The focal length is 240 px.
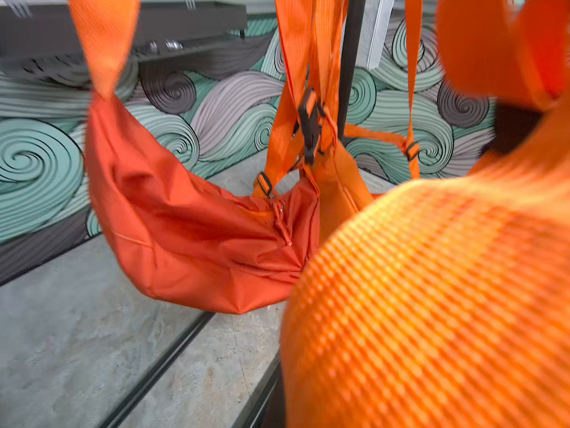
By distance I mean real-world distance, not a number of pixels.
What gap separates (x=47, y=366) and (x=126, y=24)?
0.51 metres

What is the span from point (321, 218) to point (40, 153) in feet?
1.85

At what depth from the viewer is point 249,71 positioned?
755mm

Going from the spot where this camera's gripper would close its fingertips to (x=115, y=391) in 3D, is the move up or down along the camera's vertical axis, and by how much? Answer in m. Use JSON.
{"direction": "down", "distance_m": 0.199}

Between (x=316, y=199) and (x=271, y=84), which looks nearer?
(x=316, y=199)

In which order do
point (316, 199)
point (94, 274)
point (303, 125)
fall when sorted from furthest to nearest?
point (94, 274), point (316, 199), point (303, 125)

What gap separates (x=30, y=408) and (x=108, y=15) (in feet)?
1.66

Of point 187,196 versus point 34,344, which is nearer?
point 187,196

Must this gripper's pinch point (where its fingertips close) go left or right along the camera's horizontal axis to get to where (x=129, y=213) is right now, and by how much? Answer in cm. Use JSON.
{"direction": "left", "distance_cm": 11.4}

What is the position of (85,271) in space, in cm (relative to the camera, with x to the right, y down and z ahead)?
(-41.4, 11.4, 52.3)

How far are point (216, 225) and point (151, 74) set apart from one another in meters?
0.51

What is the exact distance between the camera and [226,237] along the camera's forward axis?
25.8 cm

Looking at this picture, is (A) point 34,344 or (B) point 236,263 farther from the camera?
(A) point 34,344

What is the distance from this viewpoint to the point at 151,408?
0.36 meters

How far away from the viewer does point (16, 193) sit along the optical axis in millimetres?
497

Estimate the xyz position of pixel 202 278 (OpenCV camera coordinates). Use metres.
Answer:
(-0.075, 0.055, 0.224)

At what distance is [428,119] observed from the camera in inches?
26.50

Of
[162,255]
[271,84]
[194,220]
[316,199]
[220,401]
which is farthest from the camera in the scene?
[271,84]

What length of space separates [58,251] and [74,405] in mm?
357

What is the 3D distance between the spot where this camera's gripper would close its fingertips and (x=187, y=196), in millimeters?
160

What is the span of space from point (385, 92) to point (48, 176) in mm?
856

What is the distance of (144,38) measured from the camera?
40.3 centimetres

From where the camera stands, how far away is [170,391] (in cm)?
37.0

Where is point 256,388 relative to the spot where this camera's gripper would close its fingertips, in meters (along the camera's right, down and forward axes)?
(-0.049, 0.202, 0.276)

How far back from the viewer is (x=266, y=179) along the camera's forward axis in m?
0.34

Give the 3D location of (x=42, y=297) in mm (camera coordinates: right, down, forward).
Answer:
(-463, 151, 483)

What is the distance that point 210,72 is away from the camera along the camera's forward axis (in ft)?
2.20
